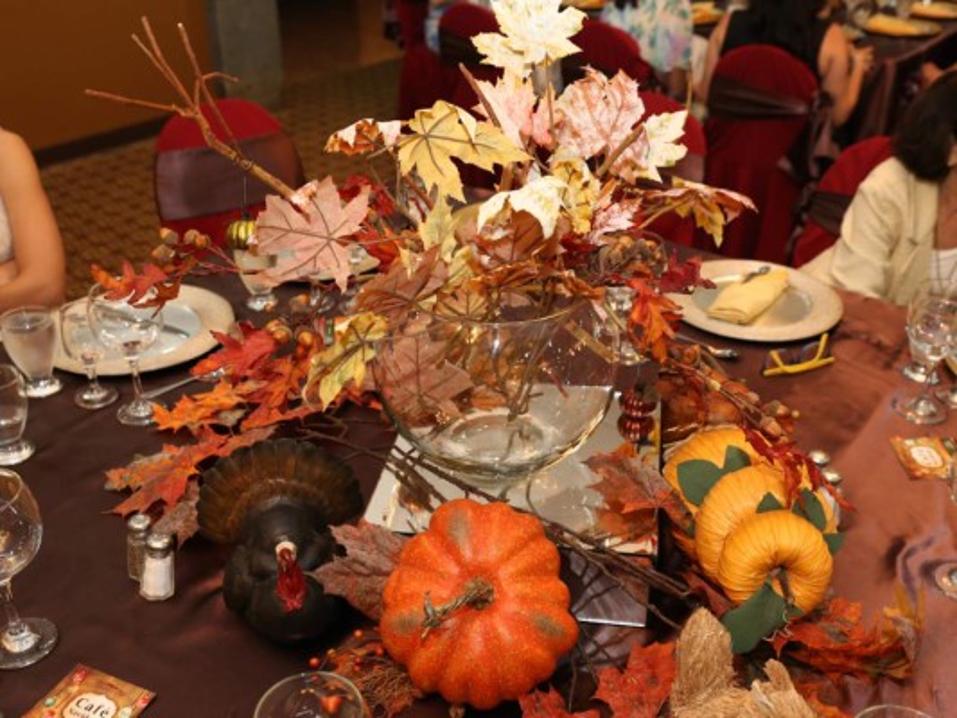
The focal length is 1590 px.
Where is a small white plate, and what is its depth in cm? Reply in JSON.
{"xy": [173, 338], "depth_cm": 243.4}
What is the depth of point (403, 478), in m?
2.023
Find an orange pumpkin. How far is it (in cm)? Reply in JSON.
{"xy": [478, 605], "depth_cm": 176.2}
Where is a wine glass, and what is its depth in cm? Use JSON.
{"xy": [128, 340], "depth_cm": 225.1}
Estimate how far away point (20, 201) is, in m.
3.013
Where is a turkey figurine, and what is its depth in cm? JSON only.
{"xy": [279, 534], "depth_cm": 188.8}
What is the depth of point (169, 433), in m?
2.218
